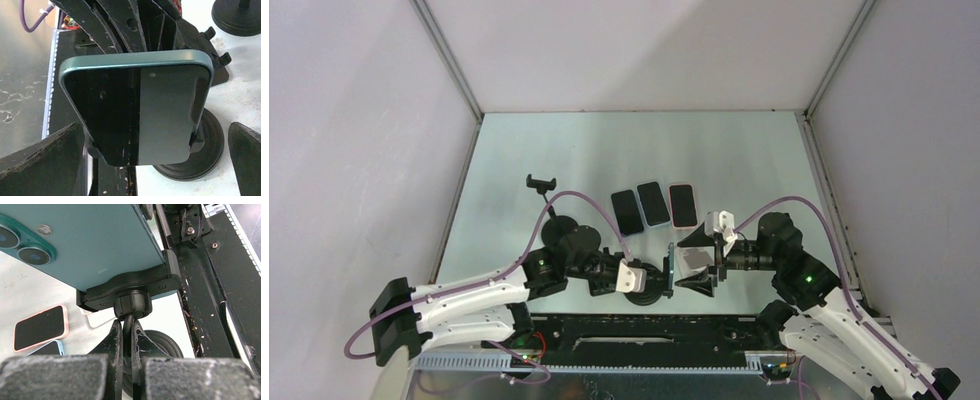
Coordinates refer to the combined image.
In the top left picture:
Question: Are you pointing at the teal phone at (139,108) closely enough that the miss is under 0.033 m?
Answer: yep

